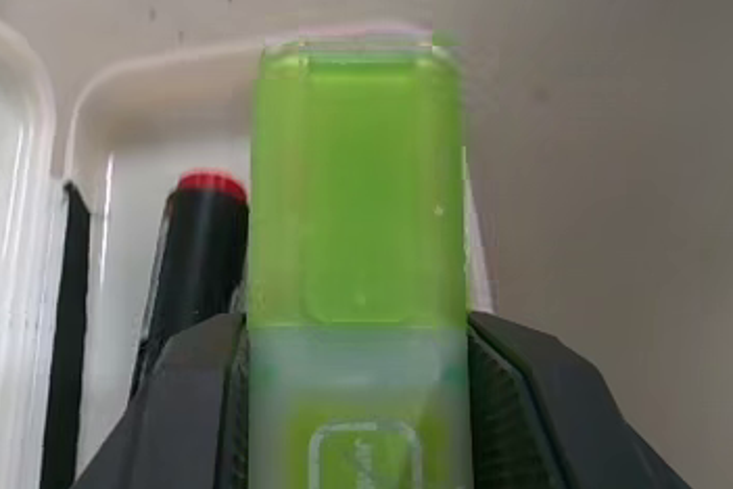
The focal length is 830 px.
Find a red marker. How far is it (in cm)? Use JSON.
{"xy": [178, 262], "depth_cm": 16.5}
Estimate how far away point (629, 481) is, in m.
0.065
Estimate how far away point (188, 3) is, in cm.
21.7
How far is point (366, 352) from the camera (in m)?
0.087
